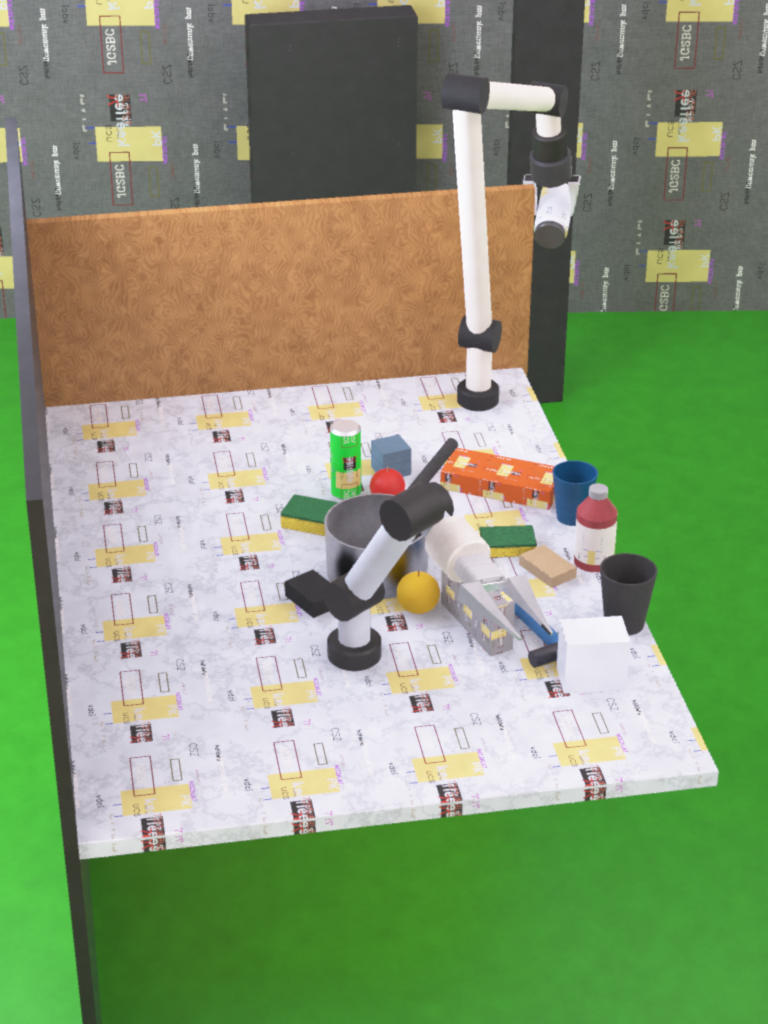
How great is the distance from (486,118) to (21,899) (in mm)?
2760

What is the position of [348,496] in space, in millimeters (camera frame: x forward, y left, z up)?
(3530, 61, 27)

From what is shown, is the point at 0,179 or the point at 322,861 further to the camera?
the point at 0,179

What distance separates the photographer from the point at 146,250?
12.056ft

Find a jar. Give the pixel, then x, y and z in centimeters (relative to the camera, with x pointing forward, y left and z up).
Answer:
[552, 217], at (403.8, -33.1, 57.8)

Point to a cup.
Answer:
(571, 488)

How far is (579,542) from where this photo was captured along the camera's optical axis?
131.43 inches

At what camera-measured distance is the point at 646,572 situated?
3.205 metres

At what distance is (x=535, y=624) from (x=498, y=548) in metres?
0.224

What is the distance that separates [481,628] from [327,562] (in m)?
0.306

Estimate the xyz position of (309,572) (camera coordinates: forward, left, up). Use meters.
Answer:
(3.297, 0.119, -0.097)

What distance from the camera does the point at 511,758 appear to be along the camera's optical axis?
2.952 m

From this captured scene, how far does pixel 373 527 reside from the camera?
3406mm

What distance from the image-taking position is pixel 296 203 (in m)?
3.684

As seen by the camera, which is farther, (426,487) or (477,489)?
(477,489)

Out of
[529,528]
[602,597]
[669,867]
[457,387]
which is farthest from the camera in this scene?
[669,867]

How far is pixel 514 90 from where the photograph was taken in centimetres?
359.8

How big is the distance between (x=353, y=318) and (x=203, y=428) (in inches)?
13.81

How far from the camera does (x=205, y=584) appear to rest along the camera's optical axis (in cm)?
332.1
